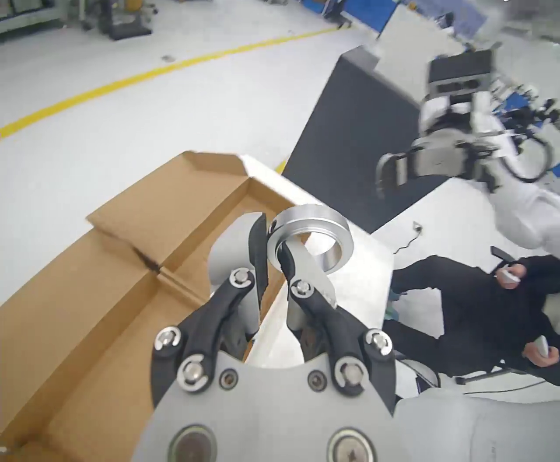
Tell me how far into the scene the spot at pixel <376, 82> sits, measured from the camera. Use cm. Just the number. 84.9
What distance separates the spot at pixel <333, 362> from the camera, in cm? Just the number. 6.4
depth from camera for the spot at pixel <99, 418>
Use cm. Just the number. 29.6
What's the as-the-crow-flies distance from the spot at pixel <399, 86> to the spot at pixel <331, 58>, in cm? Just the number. 375.5
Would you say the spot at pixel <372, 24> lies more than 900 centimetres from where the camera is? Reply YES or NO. NO.
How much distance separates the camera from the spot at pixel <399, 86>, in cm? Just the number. 87.4
